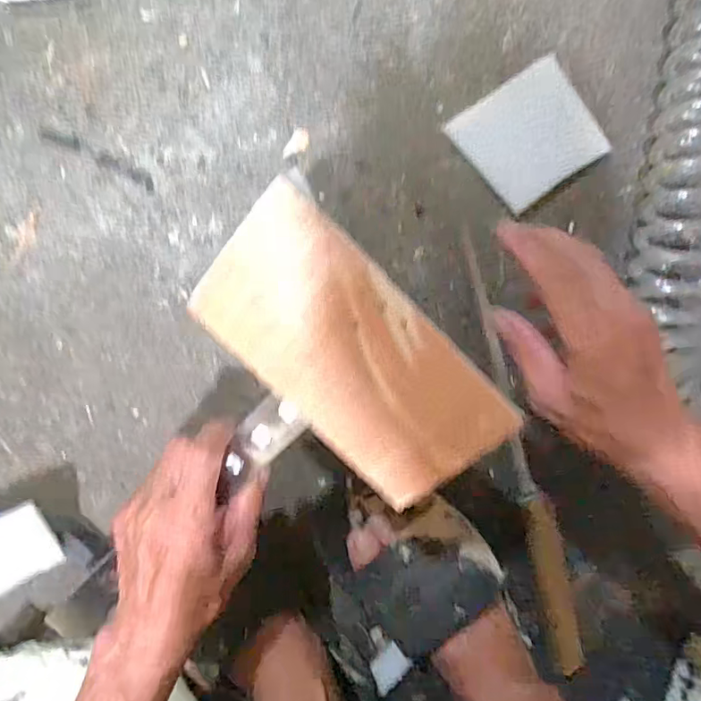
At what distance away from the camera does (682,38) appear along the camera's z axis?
1.507ft

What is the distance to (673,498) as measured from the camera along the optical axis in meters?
0.285

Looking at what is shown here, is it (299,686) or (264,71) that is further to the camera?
(264,71)

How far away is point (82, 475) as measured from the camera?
466 mm

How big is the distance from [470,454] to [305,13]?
0.398 metres

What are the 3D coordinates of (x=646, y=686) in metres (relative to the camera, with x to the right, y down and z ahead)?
(0.277, 0.315, 0.504)

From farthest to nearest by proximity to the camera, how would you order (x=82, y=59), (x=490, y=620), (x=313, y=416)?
1. (x=82, y=59)
2. (x=490, y=620)
3. (x=313, y=416)

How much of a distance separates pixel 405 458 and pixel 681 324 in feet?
1.073

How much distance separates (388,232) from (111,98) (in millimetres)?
263

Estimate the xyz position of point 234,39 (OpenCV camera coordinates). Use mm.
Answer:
(-99, -267, 461)

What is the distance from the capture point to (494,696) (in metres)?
0.389

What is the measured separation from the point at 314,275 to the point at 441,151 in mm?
244

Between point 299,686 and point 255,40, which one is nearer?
point 299,686

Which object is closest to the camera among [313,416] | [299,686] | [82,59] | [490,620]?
[313,416]

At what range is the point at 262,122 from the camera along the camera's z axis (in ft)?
1.524

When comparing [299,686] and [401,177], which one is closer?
[299,686]

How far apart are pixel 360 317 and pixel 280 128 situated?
250 millimetres

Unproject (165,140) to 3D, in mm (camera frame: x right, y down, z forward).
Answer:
(-159, -180, 461)

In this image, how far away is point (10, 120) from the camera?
457mm

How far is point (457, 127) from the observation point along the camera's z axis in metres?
0.471

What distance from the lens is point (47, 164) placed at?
0.456 m

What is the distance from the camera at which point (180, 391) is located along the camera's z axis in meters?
0.468

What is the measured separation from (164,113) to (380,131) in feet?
0.611
